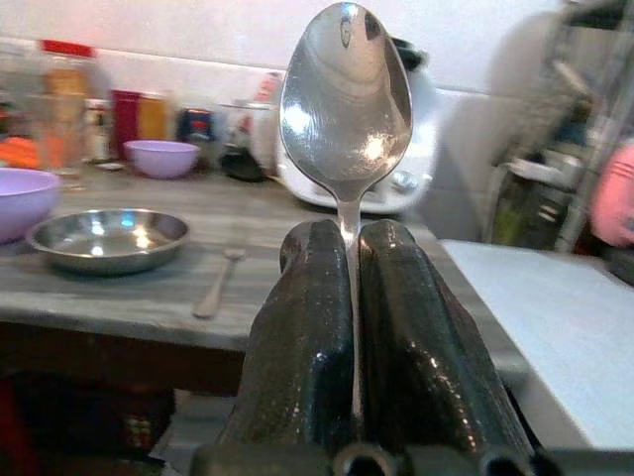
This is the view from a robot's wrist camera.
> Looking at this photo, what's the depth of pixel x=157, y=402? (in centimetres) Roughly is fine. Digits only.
94
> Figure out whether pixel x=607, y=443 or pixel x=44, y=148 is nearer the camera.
pixel x=607, y=443
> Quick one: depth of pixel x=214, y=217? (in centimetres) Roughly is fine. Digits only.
59
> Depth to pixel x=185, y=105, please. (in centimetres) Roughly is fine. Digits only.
91
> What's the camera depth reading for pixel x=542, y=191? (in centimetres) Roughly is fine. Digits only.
73
